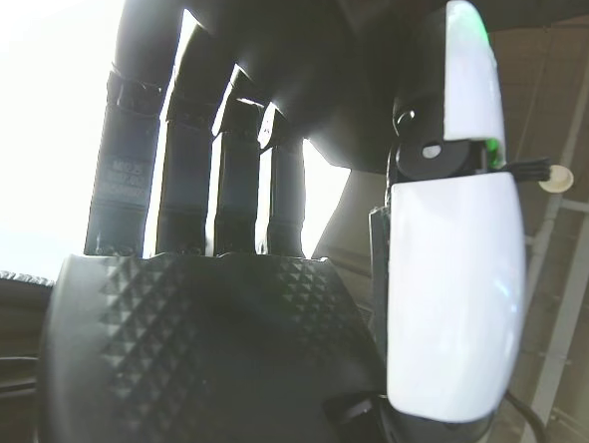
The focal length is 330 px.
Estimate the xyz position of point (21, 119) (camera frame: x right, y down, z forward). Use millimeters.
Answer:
(-227, -85, 281)

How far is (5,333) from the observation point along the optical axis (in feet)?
1.108

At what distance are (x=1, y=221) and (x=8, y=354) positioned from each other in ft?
0.519

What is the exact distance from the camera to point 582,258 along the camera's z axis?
1.809 metres

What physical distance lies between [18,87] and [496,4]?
3.645 feet

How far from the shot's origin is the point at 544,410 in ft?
5.339

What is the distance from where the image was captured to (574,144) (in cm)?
208.4

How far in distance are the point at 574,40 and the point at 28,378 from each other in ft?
11.912

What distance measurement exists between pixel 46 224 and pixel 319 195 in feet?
1.444

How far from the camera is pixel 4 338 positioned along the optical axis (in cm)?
33.9

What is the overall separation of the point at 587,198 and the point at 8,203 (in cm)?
266.6

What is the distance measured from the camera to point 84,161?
1.083 feet

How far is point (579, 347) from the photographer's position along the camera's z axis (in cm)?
190.6

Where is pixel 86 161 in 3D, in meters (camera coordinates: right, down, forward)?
(-0.204, -0.059, 0.332)

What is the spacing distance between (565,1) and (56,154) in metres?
1.206

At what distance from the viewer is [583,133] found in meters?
2.135

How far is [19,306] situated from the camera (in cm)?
33.7

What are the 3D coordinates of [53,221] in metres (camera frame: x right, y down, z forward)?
(-0.239, 0.000, 0.332)
